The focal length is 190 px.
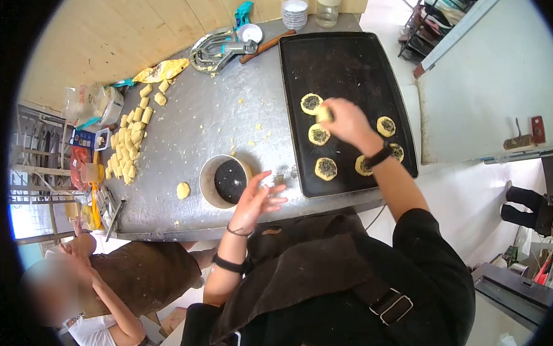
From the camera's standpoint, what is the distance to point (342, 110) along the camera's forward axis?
0.39 metres

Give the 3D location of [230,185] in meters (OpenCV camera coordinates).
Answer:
(-0.148, 0.041, 0.599)

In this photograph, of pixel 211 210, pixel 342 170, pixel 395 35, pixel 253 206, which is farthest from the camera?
pixel 395 35

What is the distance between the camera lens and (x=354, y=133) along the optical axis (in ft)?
1.21

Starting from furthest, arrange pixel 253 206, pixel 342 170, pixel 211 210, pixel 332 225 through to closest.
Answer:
pixel 211 210 > pixel 342 170 > pixel 332 225 > pixel 253 206

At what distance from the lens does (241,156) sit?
2.010 feet

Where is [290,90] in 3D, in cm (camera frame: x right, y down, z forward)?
(4.2, -27.6, 59.4)

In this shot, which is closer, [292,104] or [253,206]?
[253,206]

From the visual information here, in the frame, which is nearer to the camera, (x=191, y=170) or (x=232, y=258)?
(x=232, y=258)

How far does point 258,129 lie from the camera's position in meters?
0.61

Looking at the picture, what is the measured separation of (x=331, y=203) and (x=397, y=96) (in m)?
0.44

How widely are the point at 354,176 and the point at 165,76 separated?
33.88 inches

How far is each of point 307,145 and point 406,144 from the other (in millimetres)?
343

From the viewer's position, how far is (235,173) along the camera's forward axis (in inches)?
23.60

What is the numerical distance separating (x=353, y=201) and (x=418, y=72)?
5.123 feet

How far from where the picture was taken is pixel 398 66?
1.28m

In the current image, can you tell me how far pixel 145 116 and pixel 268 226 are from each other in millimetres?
701

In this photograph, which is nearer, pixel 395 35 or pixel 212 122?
pixel 212 122

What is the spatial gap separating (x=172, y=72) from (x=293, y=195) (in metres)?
0.72

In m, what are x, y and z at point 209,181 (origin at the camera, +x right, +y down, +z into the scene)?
(-0.212, 0.027, 0.575)

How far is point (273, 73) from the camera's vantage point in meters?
0.61

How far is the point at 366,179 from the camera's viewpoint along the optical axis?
1.779 feet

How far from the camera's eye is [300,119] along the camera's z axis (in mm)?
581
